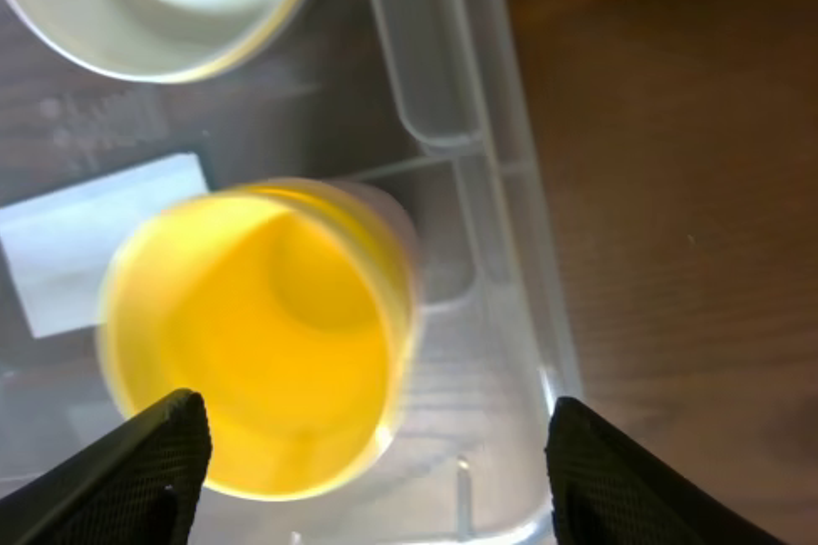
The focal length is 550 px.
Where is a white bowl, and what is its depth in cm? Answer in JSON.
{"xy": [143, 24], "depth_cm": 21.3}
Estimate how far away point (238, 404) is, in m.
0.163
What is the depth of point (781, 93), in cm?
21.3
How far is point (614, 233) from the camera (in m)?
0.235
